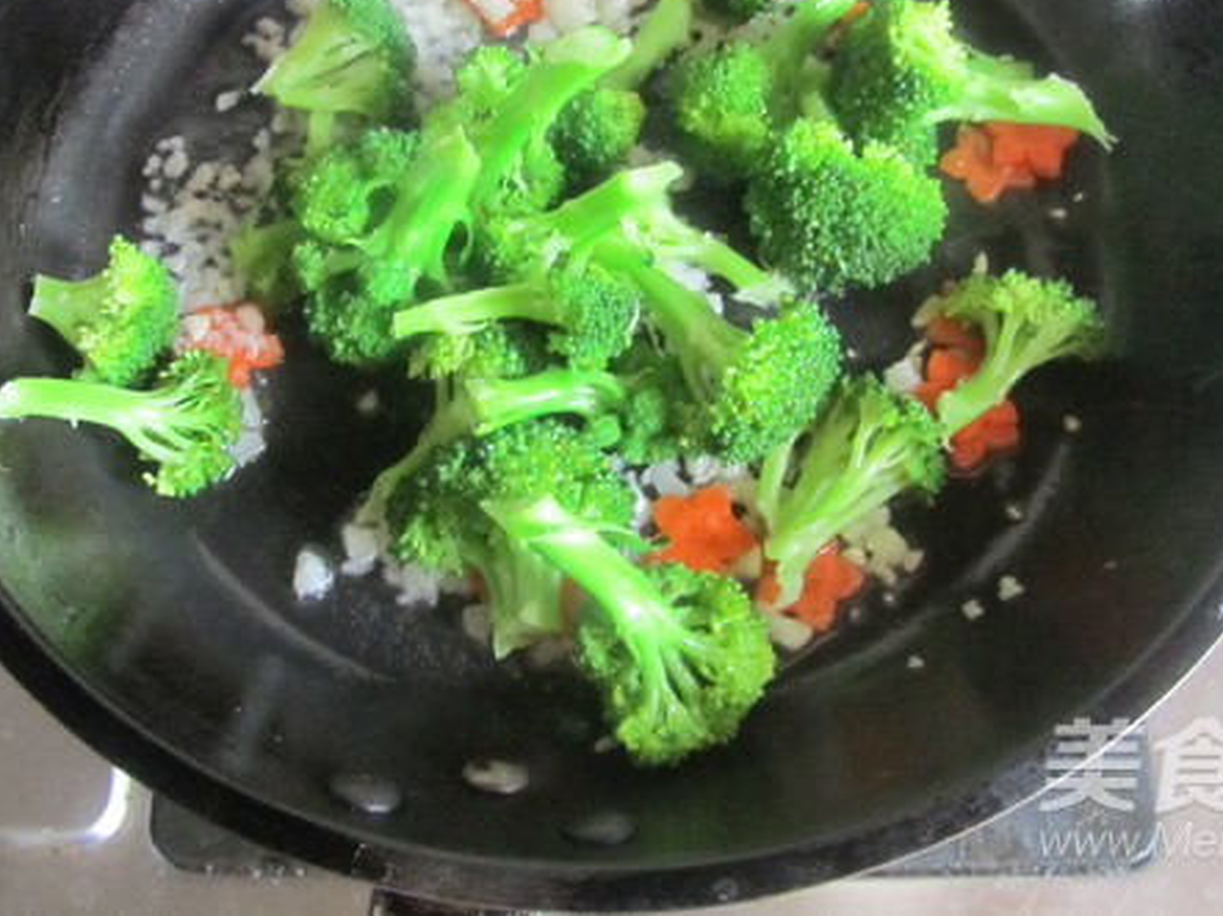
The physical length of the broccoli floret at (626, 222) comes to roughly 0.062 m.
